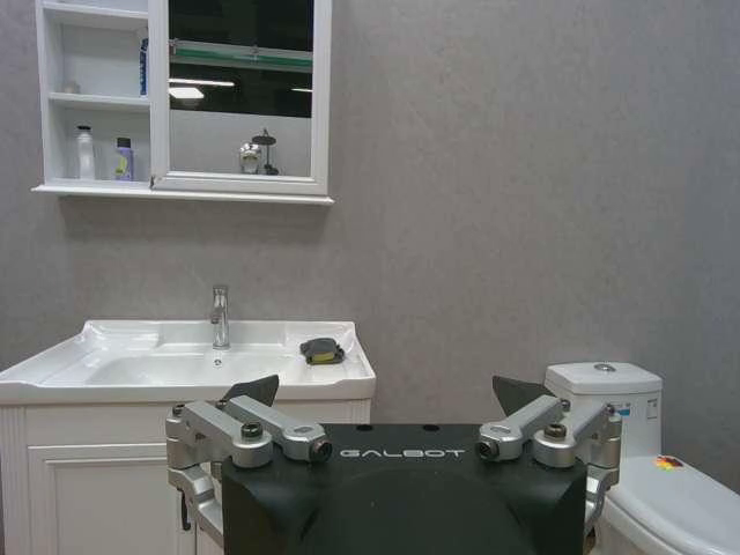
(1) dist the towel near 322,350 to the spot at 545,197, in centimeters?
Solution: 84.0 cm
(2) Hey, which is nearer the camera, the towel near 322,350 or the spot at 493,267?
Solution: the towel near 322,350
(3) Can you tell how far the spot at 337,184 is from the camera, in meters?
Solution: 1.330 m
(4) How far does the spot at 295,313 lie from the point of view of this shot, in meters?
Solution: 1.363 m
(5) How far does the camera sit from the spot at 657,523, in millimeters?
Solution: 1047 mm
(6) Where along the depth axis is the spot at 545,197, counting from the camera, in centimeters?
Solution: 141.0 cm
